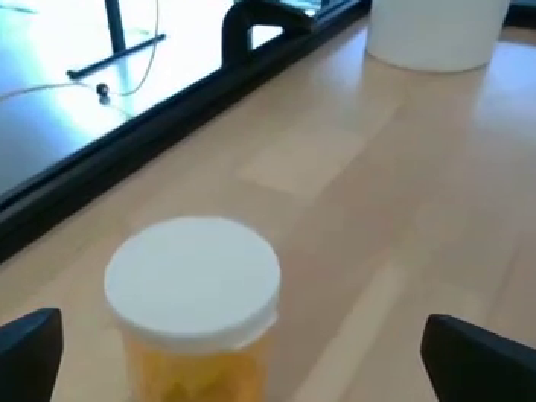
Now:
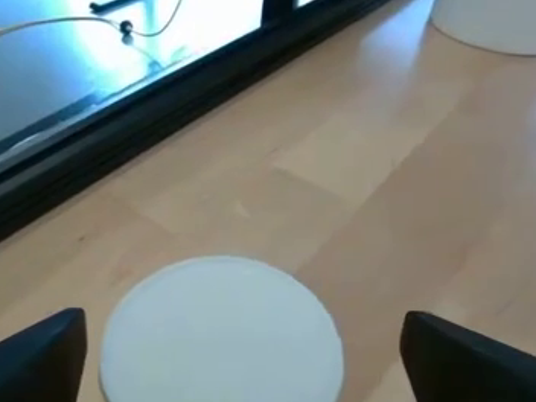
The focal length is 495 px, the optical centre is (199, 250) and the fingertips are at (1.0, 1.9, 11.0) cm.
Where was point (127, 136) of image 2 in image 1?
[109, 165]
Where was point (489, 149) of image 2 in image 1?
[421, 149]
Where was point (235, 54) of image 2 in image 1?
[198, 91]
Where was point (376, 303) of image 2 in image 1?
[332, 270]
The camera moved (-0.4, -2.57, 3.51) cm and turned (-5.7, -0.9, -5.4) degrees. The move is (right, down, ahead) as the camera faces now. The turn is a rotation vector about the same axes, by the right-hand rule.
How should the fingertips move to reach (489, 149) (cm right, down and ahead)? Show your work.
Match in image 1: (421, 149)
Lens distortion: small
With the camera's turn undone = (421, 149) rotated by (5.7, 0.9, 5.4) degrees = (447, 118)
Parallax in x = 447 - 489 = -42 px
Pixels from centre = 447 - 199 = 248 px
Depth = (focal length * move right - pixels from centre * move ahead) / parallax = (495 * (-0.4) - 248 * 3.51) / (-42) = (-198 - 870.48) / (-42) = -1068.48 / (-42) = 25.4 cm
Right of the camera ≈ 15.0 cm
Down from the camera ≈ -5.3 cm
Offset = (right, down, depth) - fingertips = (15.0, -5.3, 25.4) - (1.0, 1.9, 11.0) = (14.0, -7.2, 14.4) cm
Would the fingertips close on that exact spot? no
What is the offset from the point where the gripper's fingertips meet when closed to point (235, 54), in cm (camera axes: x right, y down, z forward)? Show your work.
Match in image 1: (198, 91)
Lens distortion: small
With the camera's turn undone = (198, 91) rotated by (5.7, 0.9, 5.4) degrees = (224, 36)
Parallax in y = 36 - 54 = -18 px
Pixels from centre = 36 - 250 = -214 px
Depth = (focal length * move down - pixels from centre * move ahead) / parallax = (495 * (-2.57) - (-214) * 3.51) / (-18) = (-1272.15 - (-751.14)) / (-18) = -521.01 / (-18) = 28.9 cm
Right of the camera = (x - centre x) * depth / focal length = (235 - 199) * 28.9 / 495 = 2.1 cm
Down from the camera = (y - centre y) * depth / focal length = (54 - 250) * 28.9 / 495 = -11.4 cm
Offset = (right, down, depth) - fingertips = (2.1, -11.4, 28.9) - (1.0, 1.9, 11.0) = (1.1, -13.3, 17.9) cm
Would the fingertips close on that exact spot? no
